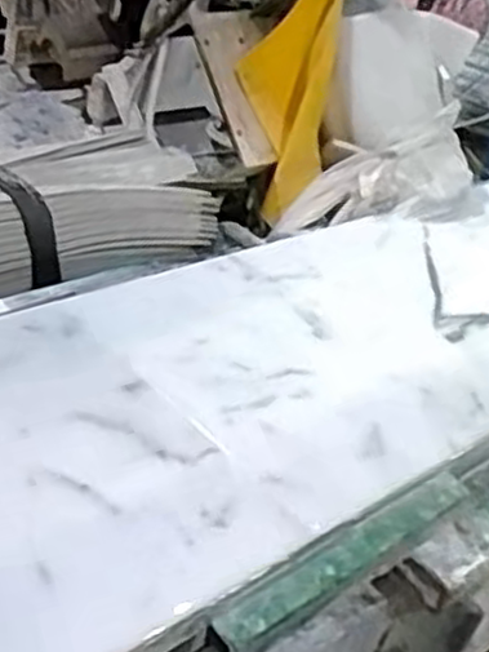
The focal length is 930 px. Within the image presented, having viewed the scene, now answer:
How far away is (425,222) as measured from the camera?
163.2cm

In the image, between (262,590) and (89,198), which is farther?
(89,198)

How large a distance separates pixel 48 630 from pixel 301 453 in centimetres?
35.8

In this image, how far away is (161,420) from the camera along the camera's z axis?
3.306 ft

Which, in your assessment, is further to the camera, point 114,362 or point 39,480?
point 114,362

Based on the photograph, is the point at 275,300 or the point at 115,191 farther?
the point at 115,191

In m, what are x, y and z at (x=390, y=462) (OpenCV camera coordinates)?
(0.160, 0.151, 1.064)

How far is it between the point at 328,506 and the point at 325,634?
0.16 metres

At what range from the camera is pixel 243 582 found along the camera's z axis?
2.810ft

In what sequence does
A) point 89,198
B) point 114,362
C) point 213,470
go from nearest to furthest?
point 213,470 → point 114,362 → point 89,198

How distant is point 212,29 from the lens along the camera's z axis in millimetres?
1671

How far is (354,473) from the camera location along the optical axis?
1035mm

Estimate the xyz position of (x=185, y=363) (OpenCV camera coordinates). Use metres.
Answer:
(-0.071, 0.044, 1.107)

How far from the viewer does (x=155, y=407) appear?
3.360 ft

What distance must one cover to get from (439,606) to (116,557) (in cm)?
39.2

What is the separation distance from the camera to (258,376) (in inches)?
44.69

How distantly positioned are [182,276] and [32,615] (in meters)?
0.60

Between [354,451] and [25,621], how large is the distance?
1.416ft

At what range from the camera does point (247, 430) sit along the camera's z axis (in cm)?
104.1

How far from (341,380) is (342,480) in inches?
7.40

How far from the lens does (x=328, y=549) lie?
92.1 cm

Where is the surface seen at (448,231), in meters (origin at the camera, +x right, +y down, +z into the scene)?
(0.347, -0.162, 1.632)

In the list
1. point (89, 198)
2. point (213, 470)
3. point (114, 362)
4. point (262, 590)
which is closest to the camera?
point (262, 590)
